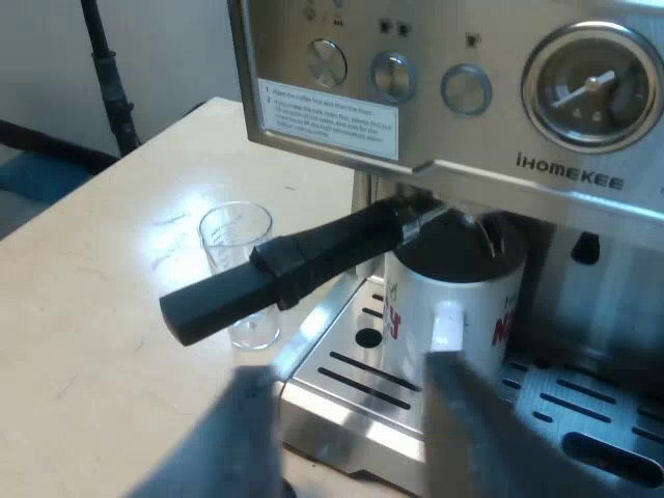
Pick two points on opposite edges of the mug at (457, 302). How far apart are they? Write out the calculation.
Physical size: about 7.6 cm
Endpoints: (384, 300), (516, 304)
Size in the image = sqrt((516 - 384)^2 + (304 - 300)^2) = 132 px
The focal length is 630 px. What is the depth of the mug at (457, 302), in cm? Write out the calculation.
Depth = focal length * physical size / size in the image = 630 * 7.6 / 132 = 36.3 cm
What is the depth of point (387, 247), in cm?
31.0
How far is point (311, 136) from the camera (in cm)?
28.9
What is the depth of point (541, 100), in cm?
22.9
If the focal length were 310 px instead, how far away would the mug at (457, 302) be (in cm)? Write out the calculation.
Depth = focal length * physical size / size in the image = 310 * 7.6 / 132 = 17.8 cm
